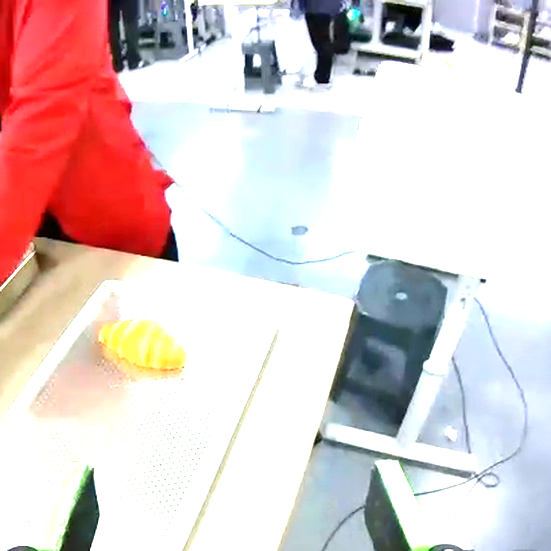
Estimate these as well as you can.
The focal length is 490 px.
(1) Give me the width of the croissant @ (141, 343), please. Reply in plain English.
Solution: 7 cm wide.
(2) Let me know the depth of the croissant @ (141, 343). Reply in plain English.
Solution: Approximately 66 cm.
